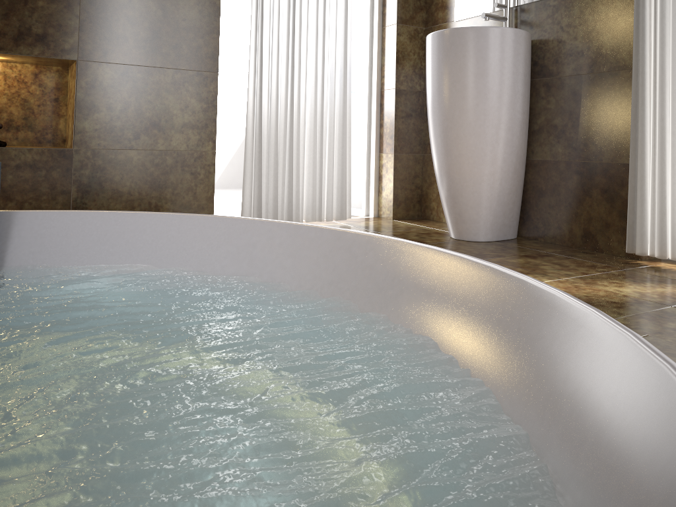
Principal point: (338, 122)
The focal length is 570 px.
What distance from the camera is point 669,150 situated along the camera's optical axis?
1.99 metres

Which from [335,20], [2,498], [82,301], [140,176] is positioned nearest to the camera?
[2,498]

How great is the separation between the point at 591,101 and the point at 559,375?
1868mm

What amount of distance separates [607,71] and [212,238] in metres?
1.68

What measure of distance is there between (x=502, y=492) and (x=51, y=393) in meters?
0.53

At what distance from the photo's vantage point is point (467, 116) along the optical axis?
2356 millimetres

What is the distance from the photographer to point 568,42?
2412 mm

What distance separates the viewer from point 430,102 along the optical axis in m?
2.51

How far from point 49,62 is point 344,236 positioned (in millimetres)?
1728

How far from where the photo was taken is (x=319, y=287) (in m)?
1.21

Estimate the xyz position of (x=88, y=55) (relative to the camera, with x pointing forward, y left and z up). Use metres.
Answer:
(2.32, 1.01, 0.27)

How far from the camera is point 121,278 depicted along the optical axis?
1.26m

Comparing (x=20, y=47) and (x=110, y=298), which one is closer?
(x=110, y=298)

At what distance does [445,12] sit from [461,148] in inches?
39.5

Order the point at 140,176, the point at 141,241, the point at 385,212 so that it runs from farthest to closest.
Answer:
the point at 385,212 → the point at 140,176 → the point at 141,241

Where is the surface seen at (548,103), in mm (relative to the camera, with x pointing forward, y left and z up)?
(2487, -917, 83)

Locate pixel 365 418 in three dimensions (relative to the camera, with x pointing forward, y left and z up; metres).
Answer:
(0.67, -0.03, -0.35)

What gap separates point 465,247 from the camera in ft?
7.52

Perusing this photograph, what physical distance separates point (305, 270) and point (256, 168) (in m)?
1.39

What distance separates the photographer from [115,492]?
0.52m

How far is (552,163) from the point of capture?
246 centimetres

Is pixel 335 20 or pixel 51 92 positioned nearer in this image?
pixel 51 92

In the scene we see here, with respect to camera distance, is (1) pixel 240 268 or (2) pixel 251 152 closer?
(1) pixel 240 268
